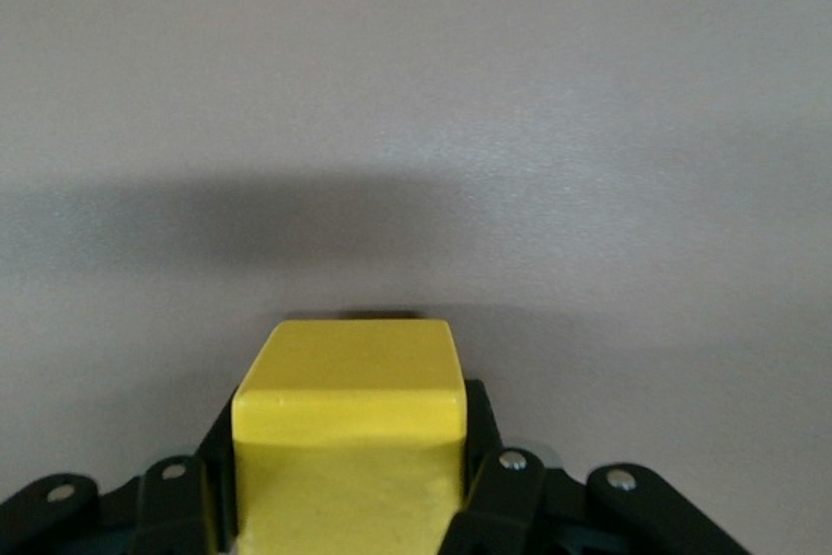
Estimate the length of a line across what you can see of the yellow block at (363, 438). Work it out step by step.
Actual size ≈ 4.7 cm
Edges: (234, 438), (464, 438)
Size in the image = 464 - 234 = 230 px
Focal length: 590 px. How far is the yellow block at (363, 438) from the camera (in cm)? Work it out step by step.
Distance = focal length · actual size / size in the image = 590 · 4.7 / 230 = 12.1 cm
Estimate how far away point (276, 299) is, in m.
0.181
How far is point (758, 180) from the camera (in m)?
0.181
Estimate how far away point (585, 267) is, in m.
0.181
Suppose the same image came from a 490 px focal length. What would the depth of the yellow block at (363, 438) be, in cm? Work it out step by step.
Distance = focal length · actual size / size in the image = 490 · 4.7 / 230 = 10.0 cm
